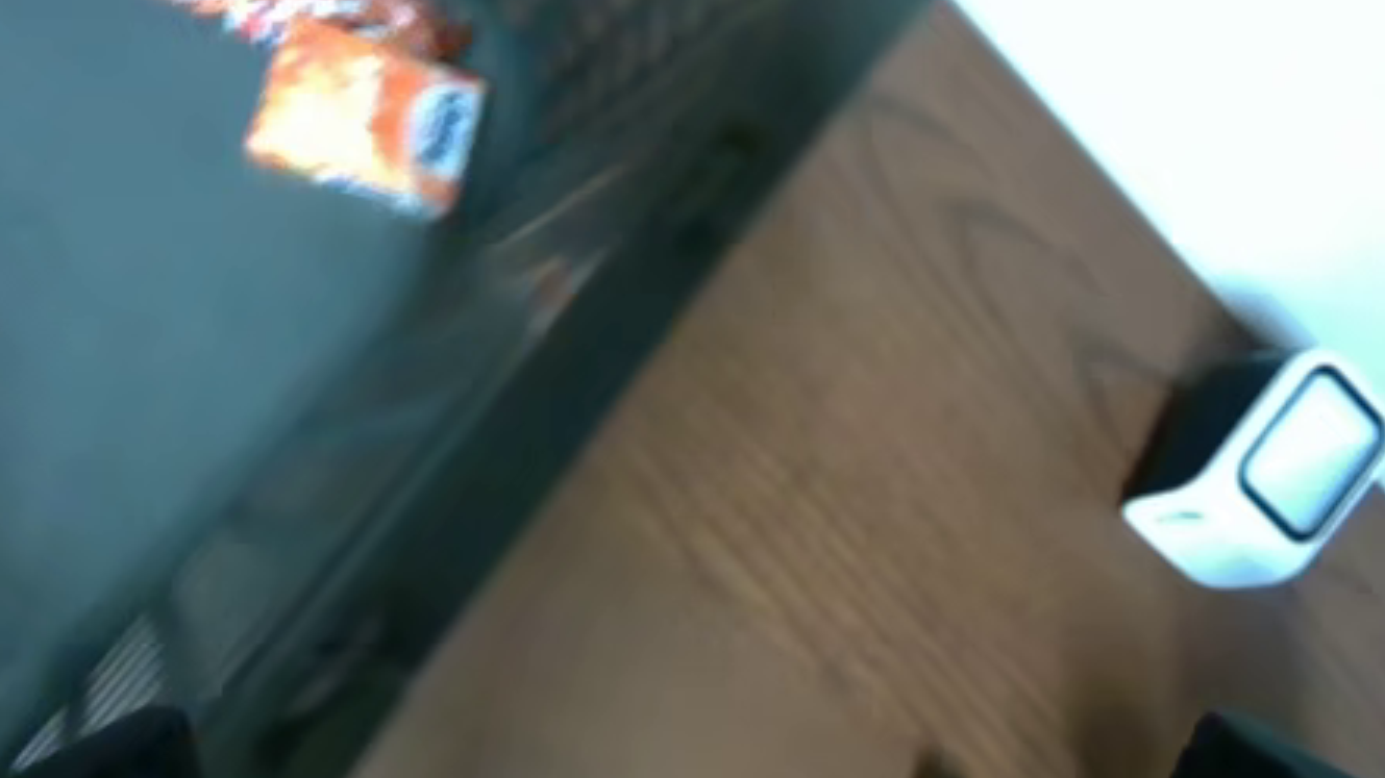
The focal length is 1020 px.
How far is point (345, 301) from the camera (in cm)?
38.7
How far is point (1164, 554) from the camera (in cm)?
59.2
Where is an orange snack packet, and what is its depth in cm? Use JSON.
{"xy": [364, 126], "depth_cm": 36.5}
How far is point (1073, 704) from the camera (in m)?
0.556
